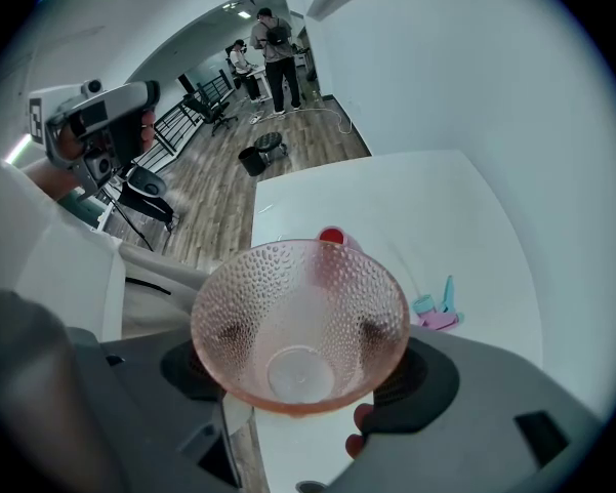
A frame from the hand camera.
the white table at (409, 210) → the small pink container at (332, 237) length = 244 millimeters
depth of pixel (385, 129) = 849 millimeters
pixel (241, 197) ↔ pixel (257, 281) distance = 1719 millimeters
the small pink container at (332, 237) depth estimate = 134 millimeters
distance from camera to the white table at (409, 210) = 280 millimeters
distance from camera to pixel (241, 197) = 1563 millimeters
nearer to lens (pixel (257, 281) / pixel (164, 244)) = pixel (257, 281)
